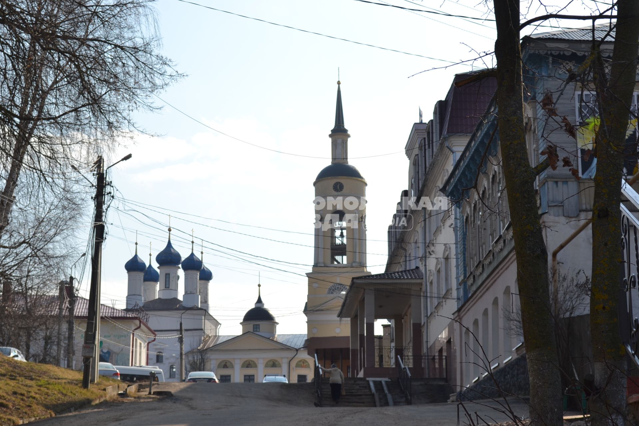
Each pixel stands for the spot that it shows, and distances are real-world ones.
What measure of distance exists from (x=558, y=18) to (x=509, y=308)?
1468 centimetres

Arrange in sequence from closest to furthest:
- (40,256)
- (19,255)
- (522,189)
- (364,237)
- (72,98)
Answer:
1. (522,189)
2. (72,98)
3. (40,256)
4. (19,255)
5. (364,237)

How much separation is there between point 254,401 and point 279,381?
22.1m

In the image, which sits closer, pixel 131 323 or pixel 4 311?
pixel 4 311

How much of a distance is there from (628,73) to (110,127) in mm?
5935

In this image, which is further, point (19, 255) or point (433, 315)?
point (433, 315)

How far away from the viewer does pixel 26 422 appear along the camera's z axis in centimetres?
1620

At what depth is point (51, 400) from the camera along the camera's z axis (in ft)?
62.7

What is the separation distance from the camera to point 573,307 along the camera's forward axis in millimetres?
15852

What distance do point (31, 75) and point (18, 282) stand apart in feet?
54.3

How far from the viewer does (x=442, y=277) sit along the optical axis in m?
32.9

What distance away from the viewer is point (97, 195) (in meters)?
25.4

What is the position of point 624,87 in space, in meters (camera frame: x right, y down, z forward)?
(1.97, -0.81, 5.67)

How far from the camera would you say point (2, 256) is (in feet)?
91.4

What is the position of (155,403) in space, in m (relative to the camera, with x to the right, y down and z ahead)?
(-3.97, 4.64, 21.33)

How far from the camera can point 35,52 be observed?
866 cm

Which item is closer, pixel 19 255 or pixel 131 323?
pixel 19 255

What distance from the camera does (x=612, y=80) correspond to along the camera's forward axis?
222 inches

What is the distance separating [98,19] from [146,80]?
2.81ft

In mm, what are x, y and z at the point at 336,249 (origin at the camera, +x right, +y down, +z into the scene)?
(1286, 2789, 67188)

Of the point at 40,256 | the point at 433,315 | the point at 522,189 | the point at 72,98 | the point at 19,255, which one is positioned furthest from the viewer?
the point at 433,315

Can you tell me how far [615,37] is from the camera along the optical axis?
5750mm

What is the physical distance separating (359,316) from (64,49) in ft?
104
